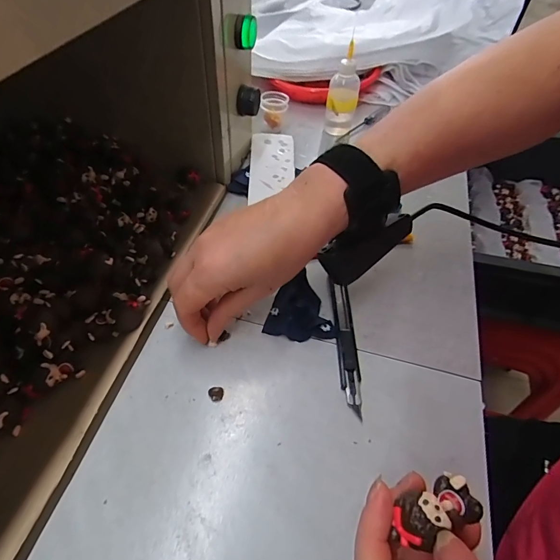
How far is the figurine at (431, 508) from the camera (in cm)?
17.7
